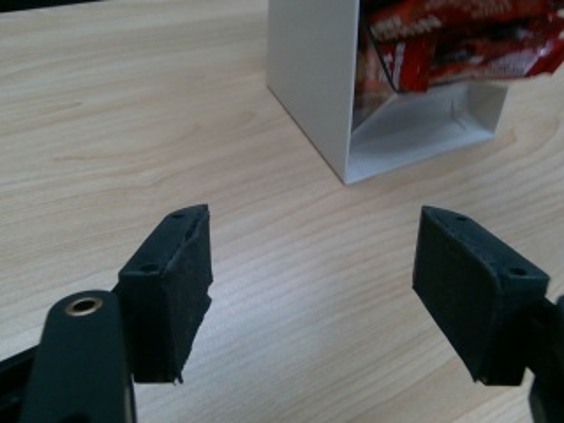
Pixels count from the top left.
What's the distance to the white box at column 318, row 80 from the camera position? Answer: 9.5 in
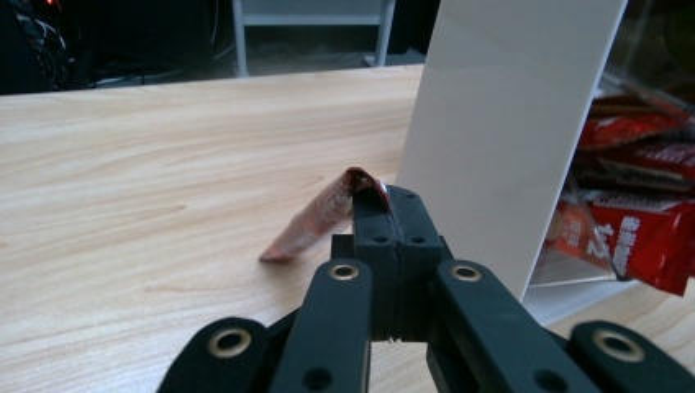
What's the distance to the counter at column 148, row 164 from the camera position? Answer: 10.2 in
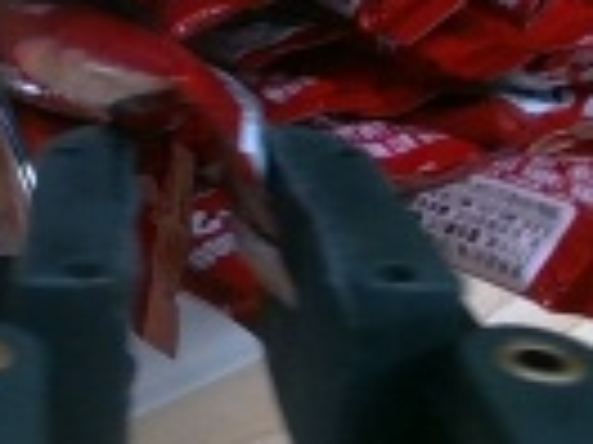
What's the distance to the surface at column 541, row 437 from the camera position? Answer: 2.7 in
